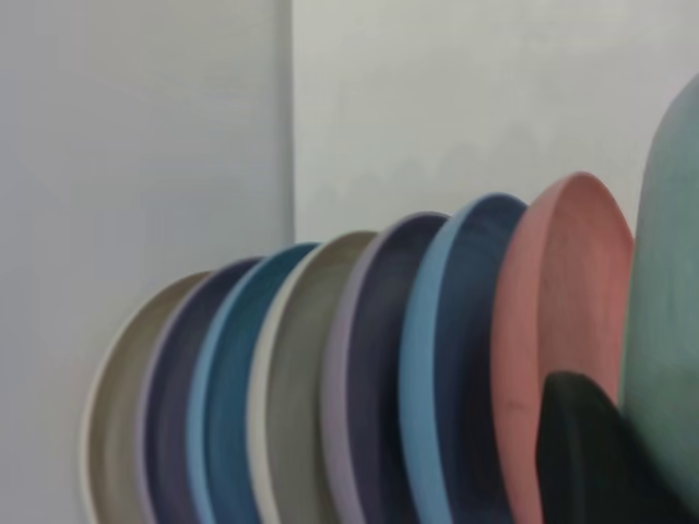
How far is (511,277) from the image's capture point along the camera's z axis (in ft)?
0.773

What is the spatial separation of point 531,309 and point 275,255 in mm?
154

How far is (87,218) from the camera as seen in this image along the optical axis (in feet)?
1.320

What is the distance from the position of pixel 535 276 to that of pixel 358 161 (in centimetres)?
31.3

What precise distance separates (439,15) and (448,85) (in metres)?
0.058

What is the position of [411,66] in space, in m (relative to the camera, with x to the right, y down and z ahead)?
(0.041, -0.155, 0.510)

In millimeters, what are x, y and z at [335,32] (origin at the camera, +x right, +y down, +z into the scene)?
(-17, -195, 551)

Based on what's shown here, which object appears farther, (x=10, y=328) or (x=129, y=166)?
(x=129, y=166)

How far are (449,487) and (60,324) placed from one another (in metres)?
0.252

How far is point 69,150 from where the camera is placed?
0.397 m

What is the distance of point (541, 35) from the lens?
46.0 cm

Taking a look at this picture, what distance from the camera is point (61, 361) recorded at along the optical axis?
0.379 meters

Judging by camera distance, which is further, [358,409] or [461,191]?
[461,191]

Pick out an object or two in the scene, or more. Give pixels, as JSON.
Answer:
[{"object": "pink plate", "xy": [557, 329]}, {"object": "green plate", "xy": [665, 306]}]

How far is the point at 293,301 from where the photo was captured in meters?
0.310

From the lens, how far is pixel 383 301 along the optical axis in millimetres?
289

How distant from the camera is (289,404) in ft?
0.971

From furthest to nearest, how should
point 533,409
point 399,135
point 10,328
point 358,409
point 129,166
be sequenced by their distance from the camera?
point 399,135 > point 129,166 > point 10,328 > point 358,409 > point 533,409
